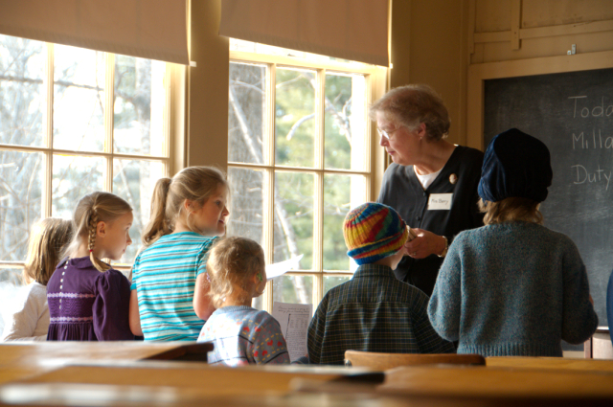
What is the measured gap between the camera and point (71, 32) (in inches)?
203

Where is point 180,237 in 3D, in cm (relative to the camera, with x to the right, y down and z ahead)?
(-43, 11, 402)

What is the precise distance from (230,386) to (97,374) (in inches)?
4.8

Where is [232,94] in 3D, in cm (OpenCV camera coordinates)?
(-41, -61, 655)

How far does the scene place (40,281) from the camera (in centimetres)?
482

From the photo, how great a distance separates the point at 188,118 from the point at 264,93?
90 cm

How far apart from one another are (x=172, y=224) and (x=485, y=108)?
4003 mm

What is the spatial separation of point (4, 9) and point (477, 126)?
386 centimetres

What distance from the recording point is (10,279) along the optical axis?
526 centimetres

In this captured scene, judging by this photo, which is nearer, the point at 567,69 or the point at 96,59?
the point at 96,59

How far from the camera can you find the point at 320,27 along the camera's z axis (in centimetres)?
666

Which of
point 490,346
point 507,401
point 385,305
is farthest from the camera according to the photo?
point 385,305

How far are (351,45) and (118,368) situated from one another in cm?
615

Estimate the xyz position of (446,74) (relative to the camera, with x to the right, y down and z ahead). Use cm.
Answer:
(94, -87, 791)

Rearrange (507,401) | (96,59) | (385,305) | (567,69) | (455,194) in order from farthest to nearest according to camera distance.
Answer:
(567,69)
(96,59)
(455,194)
(385,305)
(507,401)

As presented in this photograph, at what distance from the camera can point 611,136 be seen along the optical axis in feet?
23.0

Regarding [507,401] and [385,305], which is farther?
[385,305]

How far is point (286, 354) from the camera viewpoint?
3.29 meters

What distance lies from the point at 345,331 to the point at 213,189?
100 cm

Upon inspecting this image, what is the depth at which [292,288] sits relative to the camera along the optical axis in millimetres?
6883

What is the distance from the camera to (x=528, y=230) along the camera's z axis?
299cm

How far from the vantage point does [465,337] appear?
119 inches

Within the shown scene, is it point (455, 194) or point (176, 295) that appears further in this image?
point (455, 194)
